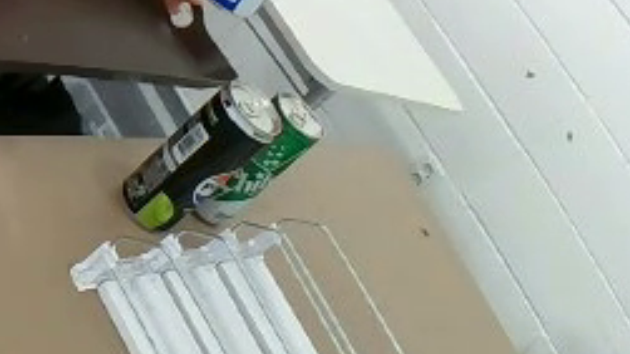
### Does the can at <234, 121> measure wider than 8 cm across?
Nope.

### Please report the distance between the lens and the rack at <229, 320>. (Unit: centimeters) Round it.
Around 74 cm.

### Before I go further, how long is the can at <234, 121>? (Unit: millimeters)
Around 140 mm.

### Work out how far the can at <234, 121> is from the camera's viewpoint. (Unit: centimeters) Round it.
Around 68 cm.

